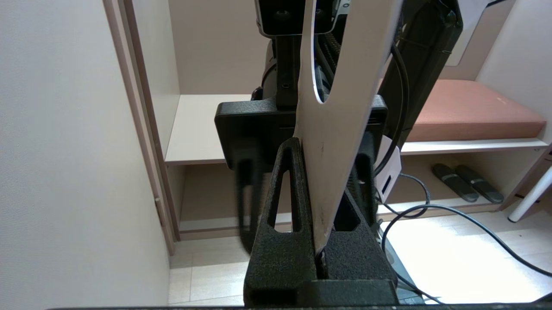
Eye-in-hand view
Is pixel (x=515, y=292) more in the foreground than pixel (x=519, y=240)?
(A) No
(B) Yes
B
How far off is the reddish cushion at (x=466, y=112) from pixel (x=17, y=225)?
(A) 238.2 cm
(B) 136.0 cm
B
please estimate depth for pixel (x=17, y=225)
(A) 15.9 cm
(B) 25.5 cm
B
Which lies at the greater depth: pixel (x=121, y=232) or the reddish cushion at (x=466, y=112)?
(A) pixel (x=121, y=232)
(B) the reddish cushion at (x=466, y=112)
B
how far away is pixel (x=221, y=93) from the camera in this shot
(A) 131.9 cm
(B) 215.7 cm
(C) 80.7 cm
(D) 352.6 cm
A
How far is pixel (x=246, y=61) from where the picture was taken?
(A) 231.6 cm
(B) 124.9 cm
B
